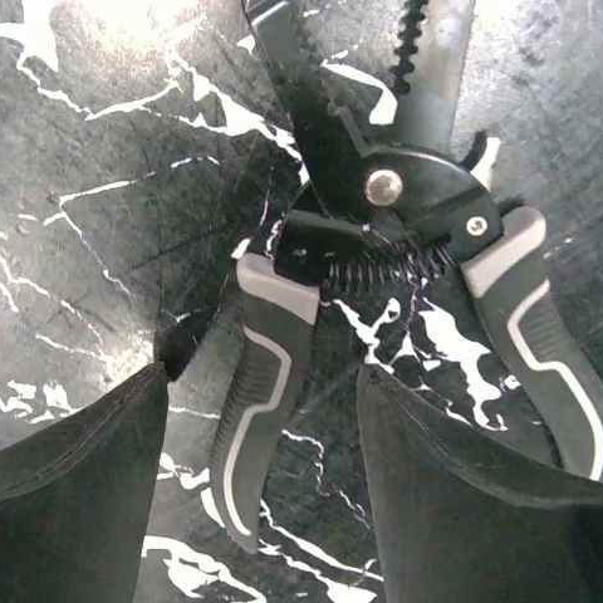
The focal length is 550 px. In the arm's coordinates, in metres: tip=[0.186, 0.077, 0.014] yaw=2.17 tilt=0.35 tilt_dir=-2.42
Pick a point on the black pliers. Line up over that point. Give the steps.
Black pliers: at (395, 219)
Going straight down, the gripper lands at: (261, 376)
Error right in the picture: about 0.031 m
Error up in the picture: about 0.047 m
Picture right, in the arm's axes = (cos(yaw), sin(yaw)) = (cos(2.17), sin(2.17)) = (-0.564, 0.826)
Picture up, in the arm's axes = (-sin(yaw), cos(yaw)) = (-0.826, -0.564)
Move = error right * picture right + error up * picture up = 0.031 * (-0.564, 0.826) + 0.047 * (-0.826, -0.564) = (-0.056, -0.001) m
Goal = tip + move = (0.186, 0.077) + (-0.056, -0.001) = (0.130, 0.076) m
Distance to move = sqrt((-0.056)^2 + (-0.001)^2) = 0.056 m
Lined up before moving (within 0.02 m)? 0.056 >= 0.02, so no
